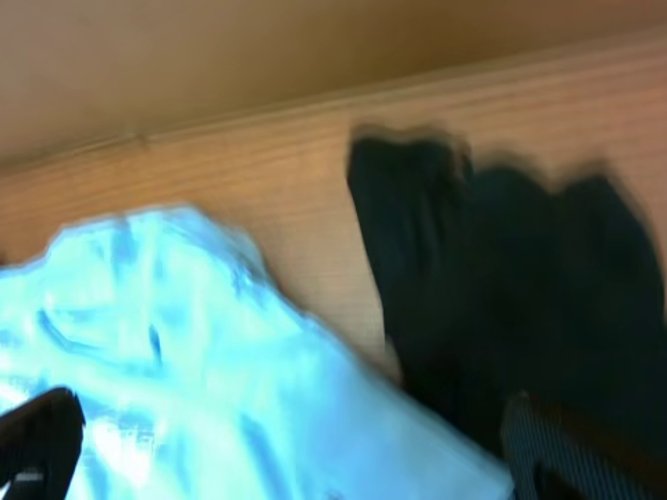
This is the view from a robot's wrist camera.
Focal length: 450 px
Estimate the real-world distance between the surface at (505, 129) and the surface at (355, 57). I need it in mm. Digits only. Answer: 96
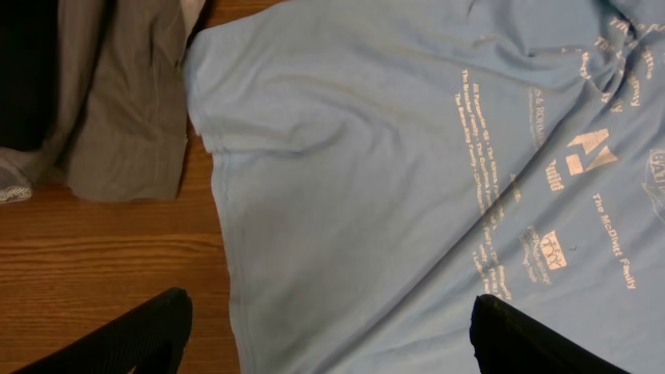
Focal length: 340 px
Estimate the real-world distance between the surface at (470, 174) and the surface at (522, 75). I need it in mm. Digits only. Answer: 109
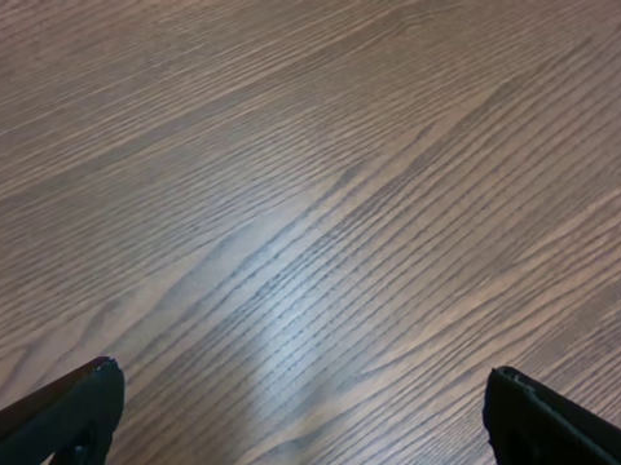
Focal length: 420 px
Estimate the real-world distance between the surface at (145, 128) and the surface at (524, 353). I need it in mm. Digits only. Answer: 302
